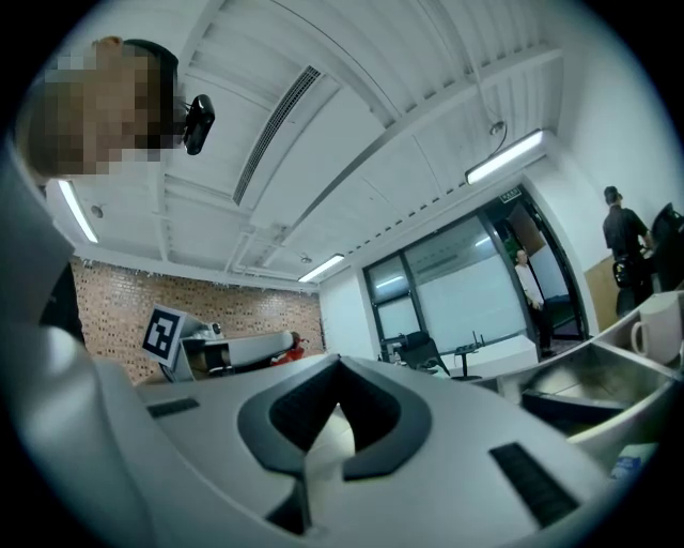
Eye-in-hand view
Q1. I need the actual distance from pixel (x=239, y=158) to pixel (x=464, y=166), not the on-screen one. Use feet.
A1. 9.5 feet

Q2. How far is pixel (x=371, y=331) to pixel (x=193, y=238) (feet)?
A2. 12.0 feet

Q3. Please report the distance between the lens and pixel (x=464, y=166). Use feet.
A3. 5.8 feet

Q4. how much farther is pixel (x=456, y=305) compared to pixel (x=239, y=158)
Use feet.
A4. 3.6 feet

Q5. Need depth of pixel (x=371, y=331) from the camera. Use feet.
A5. 10.4 feet

